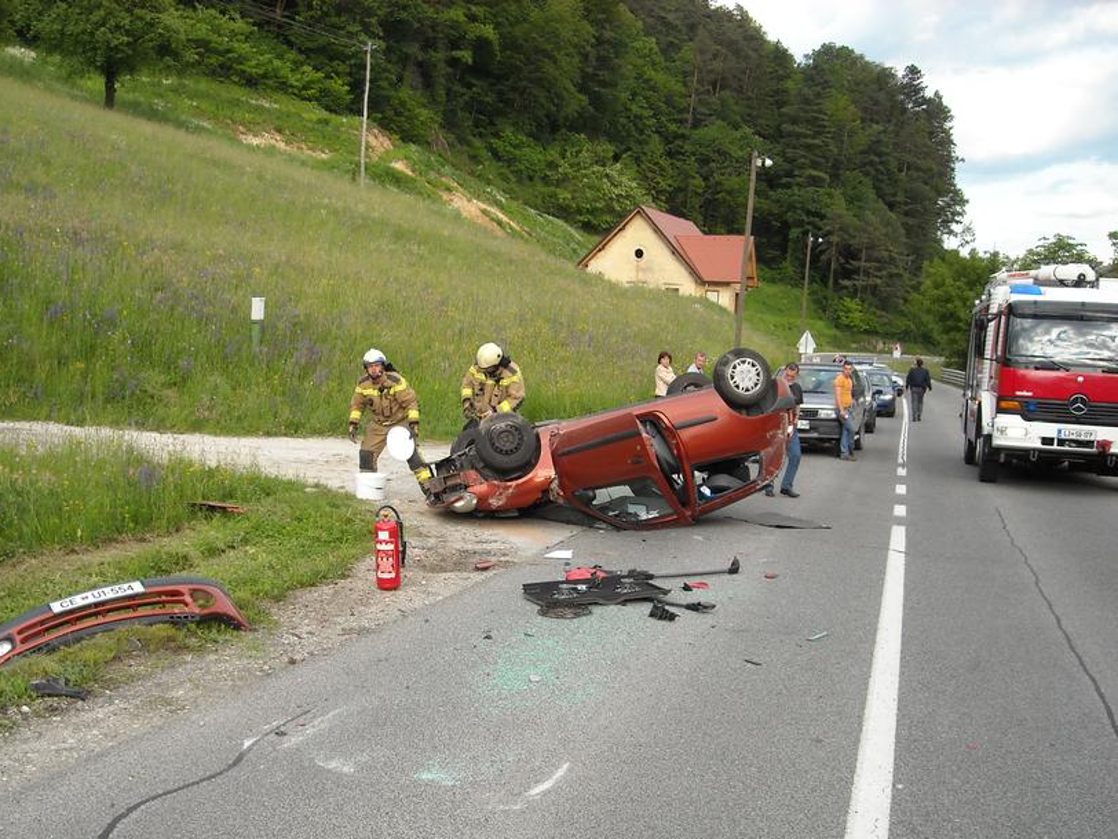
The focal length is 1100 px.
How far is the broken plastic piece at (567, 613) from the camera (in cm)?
791.8
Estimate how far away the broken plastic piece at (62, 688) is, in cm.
571.9
